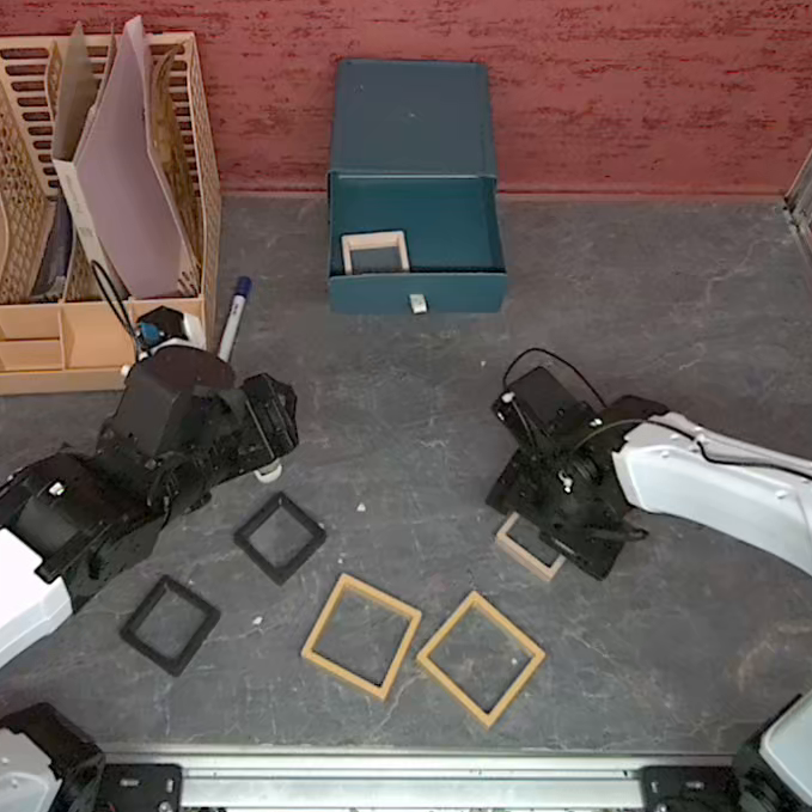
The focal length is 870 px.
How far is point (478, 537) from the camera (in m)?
0.923
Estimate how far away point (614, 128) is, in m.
1.184
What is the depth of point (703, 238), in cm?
119.9
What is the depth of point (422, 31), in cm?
106.0
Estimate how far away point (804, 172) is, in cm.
122.9
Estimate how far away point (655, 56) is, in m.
1.092
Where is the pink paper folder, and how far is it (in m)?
(127, 163), 0.854 m
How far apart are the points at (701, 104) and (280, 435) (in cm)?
78.4
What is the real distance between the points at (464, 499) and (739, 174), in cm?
65.5
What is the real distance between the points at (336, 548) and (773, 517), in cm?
49.0
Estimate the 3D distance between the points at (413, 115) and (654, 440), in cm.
51.9
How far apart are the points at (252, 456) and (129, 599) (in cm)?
31.1
